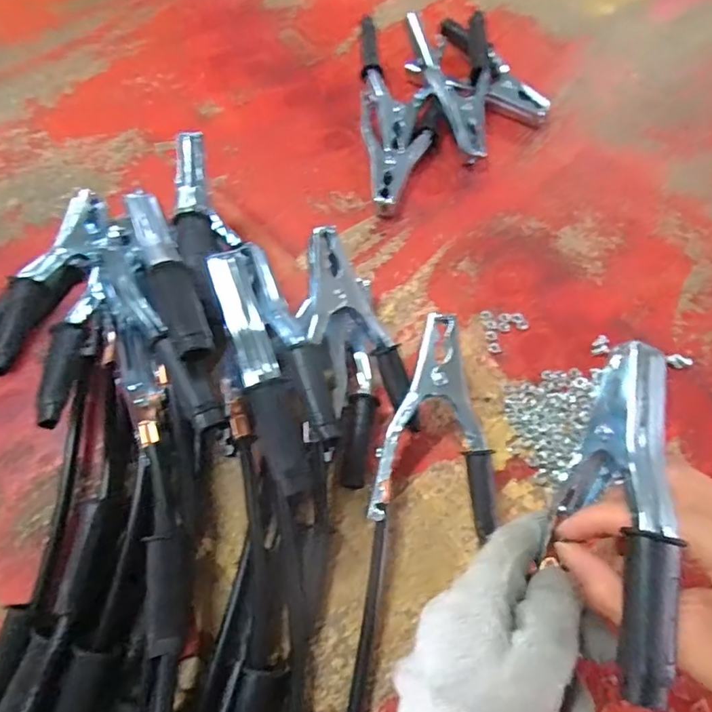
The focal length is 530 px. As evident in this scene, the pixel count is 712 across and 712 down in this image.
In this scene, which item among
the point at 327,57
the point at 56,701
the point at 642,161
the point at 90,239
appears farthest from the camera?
the point at 327,57

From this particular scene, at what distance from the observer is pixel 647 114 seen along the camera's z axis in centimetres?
52.3

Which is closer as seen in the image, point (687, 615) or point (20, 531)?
point (687, 615)

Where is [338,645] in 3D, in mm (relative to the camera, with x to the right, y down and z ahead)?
(-10, 173, 315)

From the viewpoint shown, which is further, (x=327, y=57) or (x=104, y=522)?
(x=327, y=57)

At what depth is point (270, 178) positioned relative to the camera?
46.8cm

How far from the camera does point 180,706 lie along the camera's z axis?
0.299 m

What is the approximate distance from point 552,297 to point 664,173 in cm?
17.9

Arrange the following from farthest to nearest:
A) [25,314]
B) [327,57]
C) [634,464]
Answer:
[327,57]
[25,314]
[634,464]

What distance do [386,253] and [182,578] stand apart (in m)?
0.280

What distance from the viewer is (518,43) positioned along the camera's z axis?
566 mm

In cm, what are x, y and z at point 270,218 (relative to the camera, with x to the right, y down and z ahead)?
(-7.2, -11.6, 44.9)

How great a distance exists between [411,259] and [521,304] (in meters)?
0.095

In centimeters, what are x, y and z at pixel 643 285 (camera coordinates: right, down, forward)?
(23.4, -5.7, 43.2)

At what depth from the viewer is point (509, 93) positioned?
19.61 inches

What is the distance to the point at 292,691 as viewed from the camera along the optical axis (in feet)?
0.944

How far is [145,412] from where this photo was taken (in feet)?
1.069

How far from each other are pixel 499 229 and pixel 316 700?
0.365 m

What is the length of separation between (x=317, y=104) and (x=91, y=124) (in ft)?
0.697

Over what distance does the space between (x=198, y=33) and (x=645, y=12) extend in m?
0.492

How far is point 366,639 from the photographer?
0.305m

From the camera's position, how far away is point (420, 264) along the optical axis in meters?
0.433

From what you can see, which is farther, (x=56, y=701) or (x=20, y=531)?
(x=20, y=531)
